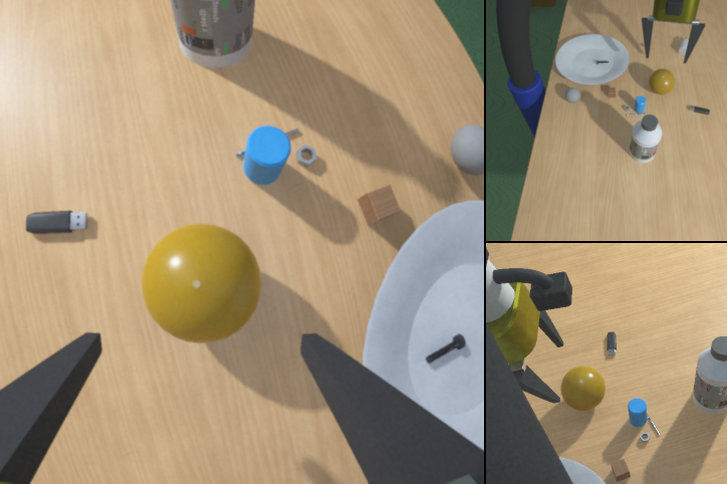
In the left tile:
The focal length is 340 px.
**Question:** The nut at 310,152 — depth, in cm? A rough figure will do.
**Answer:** Close to 23 centimeters.

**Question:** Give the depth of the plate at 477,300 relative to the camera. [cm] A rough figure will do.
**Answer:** Close to 23 centimeters.

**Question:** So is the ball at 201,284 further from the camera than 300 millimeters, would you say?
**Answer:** No.

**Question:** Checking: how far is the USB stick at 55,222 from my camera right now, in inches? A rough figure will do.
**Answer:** Around 8 inches.

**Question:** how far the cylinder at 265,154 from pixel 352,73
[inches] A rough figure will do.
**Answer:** Best guess: 5 inches.

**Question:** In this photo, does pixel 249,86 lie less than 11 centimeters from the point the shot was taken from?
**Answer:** No.

